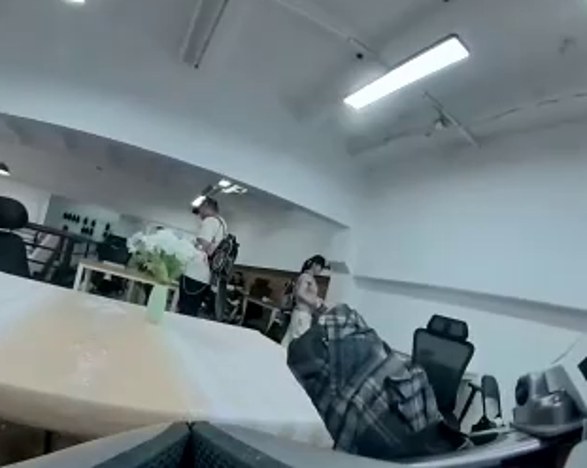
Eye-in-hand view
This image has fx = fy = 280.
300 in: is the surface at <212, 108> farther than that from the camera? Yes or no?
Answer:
no
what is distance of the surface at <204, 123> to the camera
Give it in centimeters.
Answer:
346.2 cm
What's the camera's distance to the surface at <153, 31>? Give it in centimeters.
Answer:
300.1 cm
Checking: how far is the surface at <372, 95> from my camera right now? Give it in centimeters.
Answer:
285.8 cm
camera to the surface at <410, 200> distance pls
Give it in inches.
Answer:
160.1 in
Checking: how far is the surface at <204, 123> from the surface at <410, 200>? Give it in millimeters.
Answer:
2851 mm
